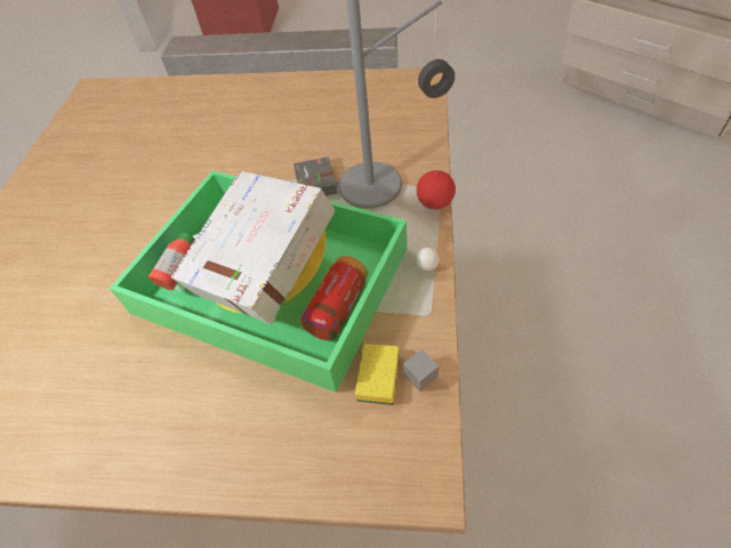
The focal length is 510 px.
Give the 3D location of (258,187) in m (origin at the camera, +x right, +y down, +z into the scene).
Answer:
(-0.171, -0.138, 0.819)

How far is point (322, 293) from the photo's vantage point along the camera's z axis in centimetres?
79.7

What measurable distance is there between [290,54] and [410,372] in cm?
153.1

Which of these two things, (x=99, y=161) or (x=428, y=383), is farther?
(x=99, y=161)

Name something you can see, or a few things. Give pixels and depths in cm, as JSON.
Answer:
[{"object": "bottle", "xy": [170, 262], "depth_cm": 82.6}, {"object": "sponge", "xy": [377, 373], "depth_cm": 75.2}, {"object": "block", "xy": [420, 370], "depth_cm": 73.8}, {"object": "jar", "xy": [335, 298], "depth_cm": 79.2}]

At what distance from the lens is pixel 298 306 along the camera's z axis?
2.833ft

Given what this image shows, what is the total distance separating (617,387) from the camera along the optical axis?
1.37 metres

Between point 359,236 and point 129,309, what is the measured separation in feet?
1.37

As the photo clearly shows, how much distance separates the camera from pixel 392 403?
0.74 m

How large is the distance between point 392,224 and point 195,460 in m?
0.48

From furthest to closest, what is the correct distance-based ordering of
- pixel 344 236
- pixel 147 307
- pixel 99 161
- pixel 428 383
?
pixel 99 161 → pixel 344 236 → pixel 147 307 → pixel 428 383

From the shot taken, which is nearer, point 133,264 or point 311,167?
point 133,264

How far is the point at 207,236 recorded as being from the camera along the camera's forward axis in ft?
2.64

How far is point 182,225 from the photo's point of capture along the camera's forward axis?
936mm

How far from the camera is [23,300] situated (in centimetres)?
92.3

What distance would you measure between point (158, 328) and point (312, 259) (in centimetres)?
29.5

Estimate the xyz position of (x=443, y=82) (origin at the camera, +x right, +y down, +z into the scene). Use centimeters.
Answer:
(13.7, -33.5, 89.4)

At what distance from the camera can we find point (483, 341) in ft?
4.86
